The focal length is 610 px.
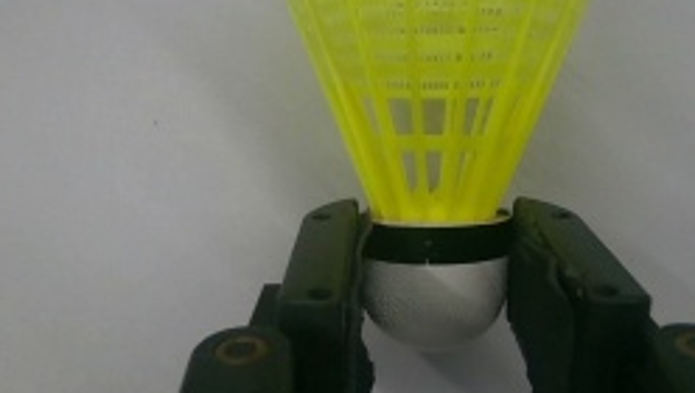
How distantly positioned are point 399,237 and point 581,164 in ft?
0.218

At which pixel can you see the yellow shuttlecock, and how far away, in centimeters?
(438, 54), 7.4 centimeters

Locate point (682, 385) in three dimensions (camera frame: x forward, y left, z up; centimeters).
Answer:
(5.9, -3.4, -1.9)

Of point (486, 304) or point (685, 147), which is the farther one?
point (685, 147)

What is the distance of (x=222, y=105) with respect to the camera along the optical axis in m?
0.139

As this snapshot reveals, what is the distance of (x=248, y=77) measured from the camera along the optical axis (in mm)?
140

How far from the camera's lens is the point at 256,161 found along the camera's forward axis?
0.136 meters

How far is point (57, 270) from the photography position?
5.32 inches

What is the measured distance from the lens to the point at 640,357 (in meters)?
0.068

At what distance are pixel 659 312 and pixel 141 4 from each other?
0.441ft

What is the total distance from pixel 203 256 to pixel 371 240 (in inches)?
2.32

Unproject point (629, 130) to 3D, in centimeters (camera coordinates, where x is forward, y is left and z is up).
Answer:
(13.1, -6.2, 1.5)

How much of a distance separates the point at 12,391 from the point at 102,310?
2.5 cm

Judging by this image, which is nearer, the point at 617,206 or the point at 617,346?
the point at 617,346

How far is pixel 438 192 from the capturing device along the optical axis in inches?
3.21

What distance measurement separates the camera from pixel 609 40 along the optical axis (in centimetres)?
13.5

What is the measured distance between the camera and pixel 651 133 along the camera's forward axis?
0.428 feet
